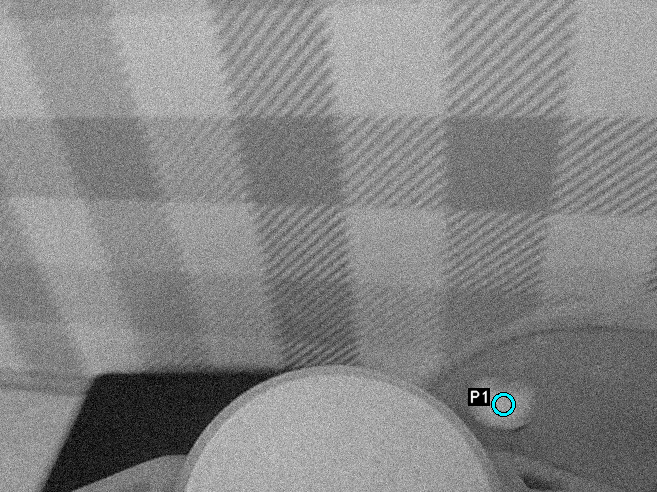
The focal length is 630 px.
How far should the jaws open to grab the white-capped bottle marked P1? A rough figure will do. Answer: Approx. 3 centimeters.
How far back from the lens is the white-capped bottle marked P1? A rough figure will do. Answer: Approx. 35 centimeters.
